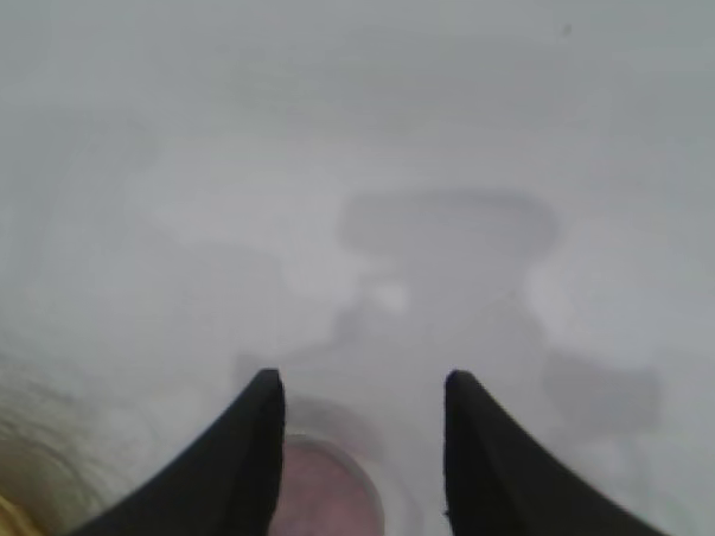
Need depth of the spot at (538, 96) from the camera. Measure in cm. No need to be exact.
The depth is 26 centimetres.
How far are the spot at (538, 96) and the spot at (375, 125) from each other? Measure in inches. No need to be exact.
Best guess: 3 inches.
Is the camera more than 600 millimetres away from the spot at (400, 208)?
No.
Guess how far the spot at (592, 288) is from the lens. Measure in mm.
Roughly 248 millimetres from the viewpoint.
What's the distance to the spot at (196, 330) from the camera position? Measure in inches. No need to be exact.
Looks like 11 inches.
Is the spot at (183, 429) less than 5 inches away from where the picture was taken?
No.
